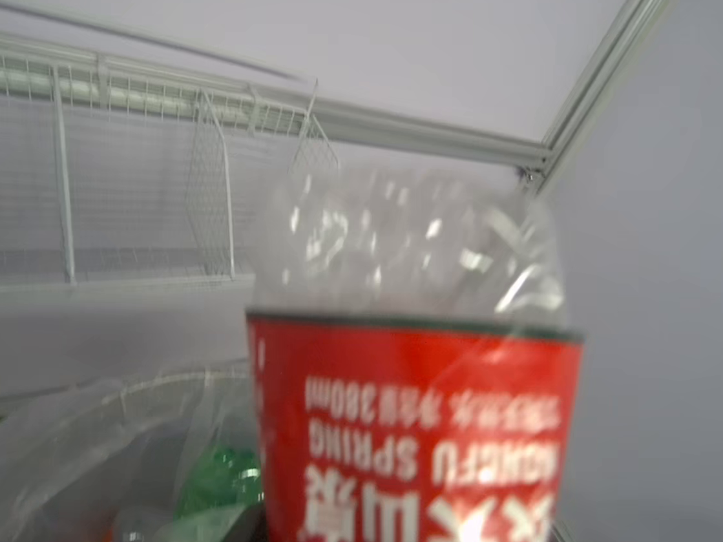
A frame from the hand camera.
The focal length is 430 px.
How far is the point at (523, 41) from me, looking through this camera? Use a full sentence. Looking through the camera, the point at (523, 41) is about 56.9 centimetres away.
How far is the point at (340, 84) from where the picture was taken? Use a full sentence. The point at (340, 84) has a depth from the camera of 49.0 centimetres.
Is the point at (340, 78) in front of the point at (422, 135), as seen from the camera? Answer yes or no. yes
How far is the point at (652, 190) from where the picture was taken? Use a full sentence. As far as I can tell, the point at (652, 190) is 60.0 centimetres from the camera.
Could you estimate how far the point at (394, 30) is from the camera? Use a full sentence. From the lens, the point at (394, 30) is about 48.1 centimetres away.
In the actual world, the point at (492, 10) is how far from the point at (652, 190)? Use a full sentence. The segment joining the point at (492, 10) and the point at (652, 190) has a length of 32.4 centimetres.
